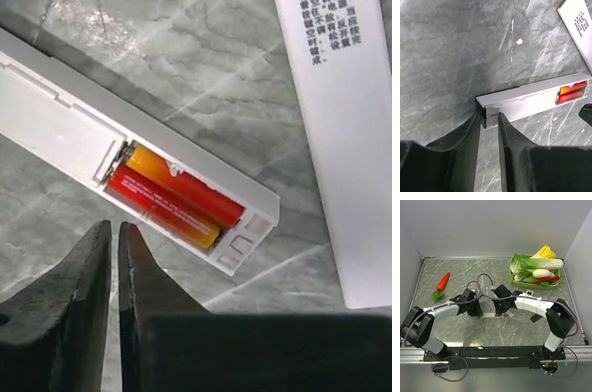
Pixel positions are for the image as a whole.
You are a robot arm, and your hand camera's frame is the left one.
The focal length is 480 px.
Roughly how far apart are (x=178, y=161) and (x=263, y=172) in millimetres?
39

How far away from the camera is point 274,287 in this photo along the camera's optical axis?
0.21 m

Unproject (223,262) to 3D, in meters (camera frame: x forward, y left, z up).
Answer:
(0.175, -0.009, -0.023)

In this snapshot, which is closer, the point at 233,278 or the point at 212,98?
the point at 212,98

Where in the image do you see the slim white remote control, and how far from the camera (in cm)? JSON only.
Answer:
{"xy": [26, 104], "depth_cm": 15.6}

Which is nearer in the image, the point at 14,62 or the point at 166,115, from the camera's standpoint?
the point at 14,62

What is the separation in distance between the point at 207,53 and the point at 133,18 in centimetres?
2.9

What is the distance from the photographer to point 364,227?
0.19 meters

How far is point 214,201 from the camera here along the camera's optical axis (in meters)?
0.16

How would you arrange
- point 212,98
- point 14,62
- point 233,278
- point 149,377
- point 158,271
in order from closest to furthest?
point 149,377 → point 158,271 → point 14,62 → point 212,98 → point 233,278

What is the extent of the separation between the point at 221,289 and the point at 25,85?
118 millimetres

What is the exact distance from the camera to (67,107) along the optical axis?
0.507 feet

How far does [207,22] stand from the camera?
16.0 cm

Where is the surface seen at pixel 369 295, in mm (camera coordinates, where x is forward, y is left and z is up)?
(196, -66, -38)

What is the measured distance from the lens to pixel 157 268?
0.10 meters

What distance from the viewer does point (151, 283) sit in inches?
3.69

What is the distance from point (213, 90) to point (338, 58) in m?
0.04

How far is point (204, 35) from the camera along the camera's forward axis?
16.2cm

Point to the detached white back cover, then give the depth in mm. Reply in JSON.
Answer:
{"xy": [339, 93], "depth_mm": 162}
